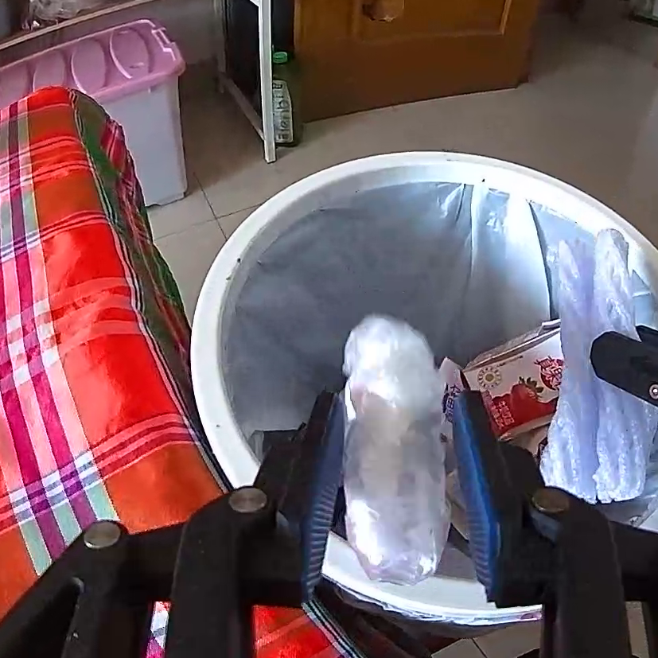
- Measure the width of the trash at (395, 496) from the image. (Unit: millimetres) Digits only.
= 23
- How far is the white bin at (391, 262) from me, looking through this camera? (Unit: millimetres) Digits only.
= 298
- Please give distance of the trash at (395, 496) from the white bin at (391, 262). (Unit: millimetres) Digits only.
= 206
